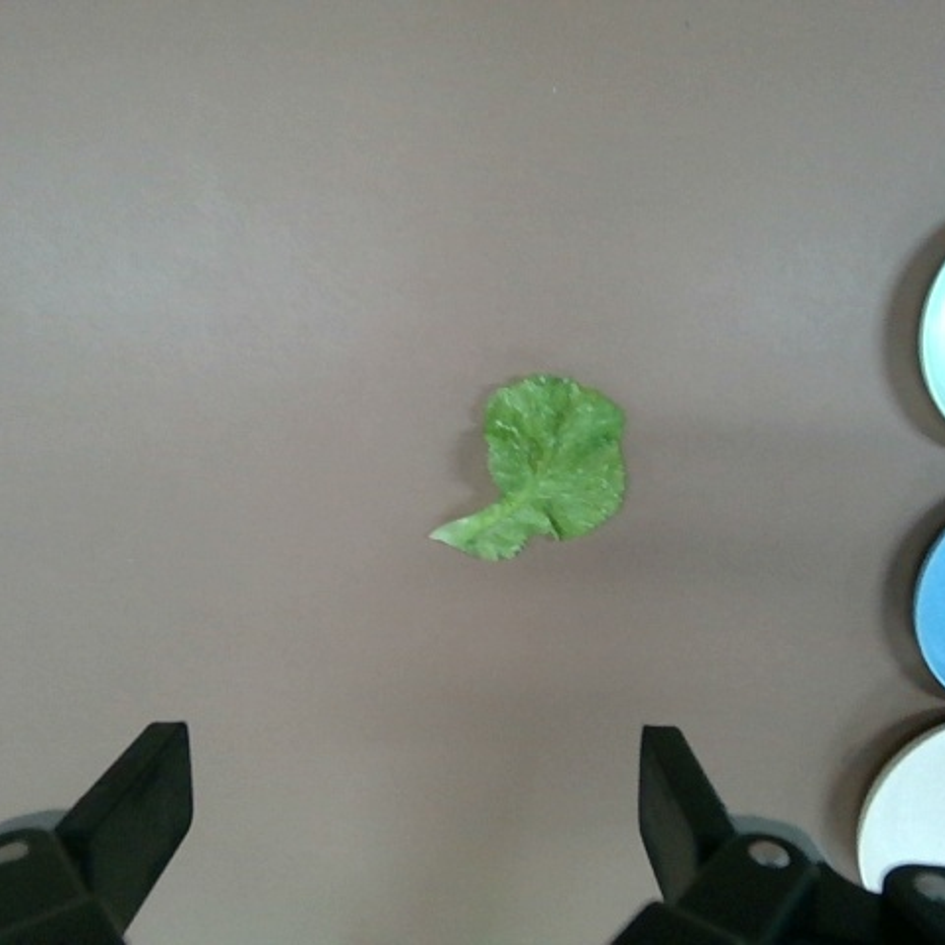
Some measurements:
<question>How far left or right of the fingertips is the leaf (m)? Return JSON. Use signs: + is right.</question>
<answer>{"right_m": 0.076}</answer>
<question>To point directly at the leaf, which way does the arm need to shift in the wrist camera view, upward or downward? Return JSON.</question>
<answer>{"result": "up"}</answer>
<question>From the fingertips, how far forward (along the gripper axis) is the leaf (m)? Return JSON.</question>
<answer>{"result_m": 0.426}</answer>
